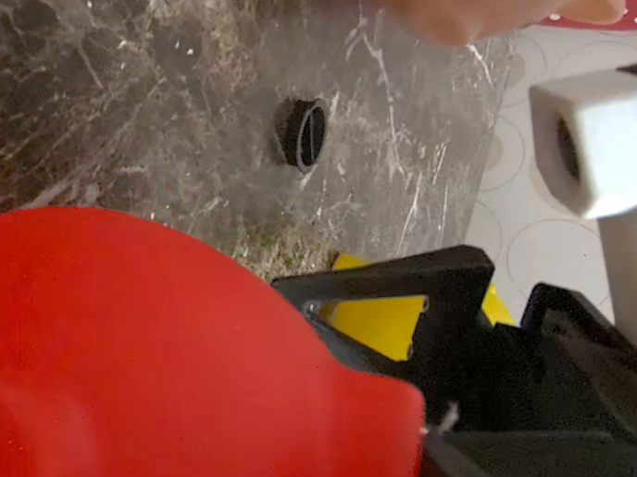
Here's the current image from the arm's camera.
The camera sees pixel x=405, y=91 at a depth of 19 inches.
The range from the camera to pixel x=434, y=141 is 24 inches.
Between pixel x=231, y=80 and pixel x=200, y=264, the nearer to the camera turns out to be pixel x=200, y=264.
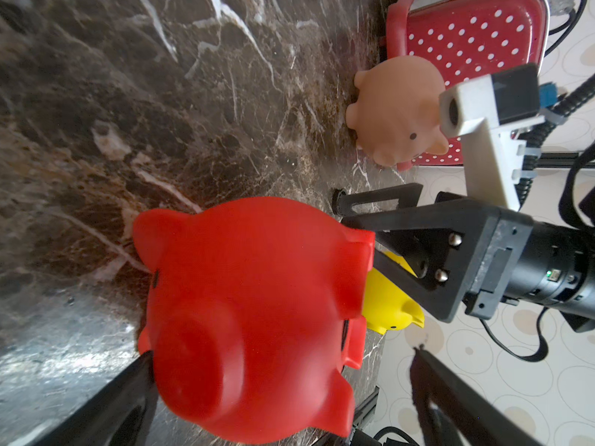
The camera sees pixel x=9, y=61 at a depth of 3 inches.
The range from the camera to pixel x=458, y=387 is 3 inches.
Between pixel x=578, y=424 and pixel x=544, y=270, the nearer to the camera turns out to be pixel x=544, y=270.
